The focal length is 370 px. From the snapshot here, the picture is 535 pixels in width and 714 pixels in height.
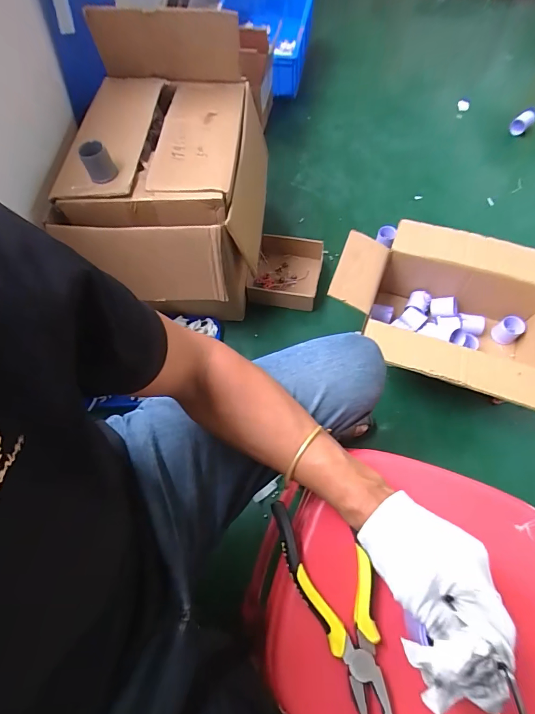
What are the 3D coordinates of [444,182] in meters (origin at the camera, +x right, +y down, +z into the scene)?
(0.548, -0.540, 1.130)

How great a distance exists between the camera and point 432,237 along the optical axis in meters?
0.870

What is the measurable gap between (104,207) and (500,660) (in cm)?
80.4

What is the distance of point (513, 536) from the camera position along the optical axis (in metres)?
0.372

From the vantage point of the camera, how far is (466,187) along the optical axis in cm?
113.0

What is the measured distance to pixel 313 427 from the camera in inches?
14.01

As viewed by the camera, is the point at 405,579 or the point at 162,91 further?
the point at 162,91

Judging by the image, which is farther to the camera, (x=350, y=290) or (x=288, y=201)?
(x=288, y=201)

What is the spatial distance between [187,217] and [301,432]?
0.509 meters

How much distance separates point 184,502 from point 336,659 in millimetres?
207

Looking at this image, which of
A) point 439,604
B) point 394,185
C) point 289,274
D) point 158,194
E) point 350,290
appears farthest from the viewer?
point 394,185

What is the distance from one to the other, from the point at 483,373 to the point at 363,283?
30.1 centimetres

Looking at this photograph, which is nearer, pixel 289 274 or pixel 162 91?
pixel 162 91

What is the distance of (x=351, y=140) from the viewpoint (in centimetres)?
133.3

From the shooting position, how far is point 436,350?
0.728 metres

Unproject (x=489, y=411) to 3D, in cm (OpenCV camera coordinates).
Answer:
(52.7, 12.9, 86.7)

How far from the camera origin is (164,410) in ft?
1.439

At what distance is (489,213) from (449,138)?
1.034ft

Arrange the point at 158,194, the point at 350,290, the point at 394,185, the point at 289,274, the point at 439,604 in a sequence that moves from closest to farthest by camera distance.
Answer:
1. the point at 439,604
2. the point at 158,194
3. the point at 350,290
4. the point at 289,274
5. the point at 394,185

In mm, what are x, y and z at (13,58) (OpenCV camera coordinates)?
(-646, -758, 928)

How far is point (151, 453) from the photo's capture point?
0.407 metres

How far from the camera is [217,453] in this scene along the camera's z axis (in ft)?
1.361

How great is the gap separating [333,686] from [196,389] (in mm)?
289
